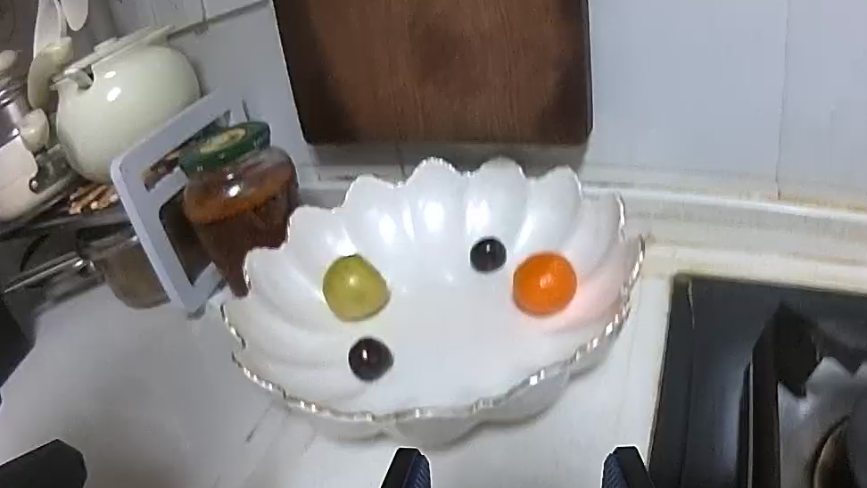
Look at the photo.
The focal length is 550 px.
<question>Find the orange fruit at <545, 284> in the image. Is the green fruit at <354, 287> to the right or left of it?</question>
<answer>Left.</answer>
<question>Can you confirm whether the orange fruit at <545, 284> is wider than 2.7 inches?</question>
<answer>No.</answer>
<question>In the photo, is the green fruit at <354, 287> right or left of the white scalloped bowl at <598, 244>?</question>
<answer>Left.</answer>
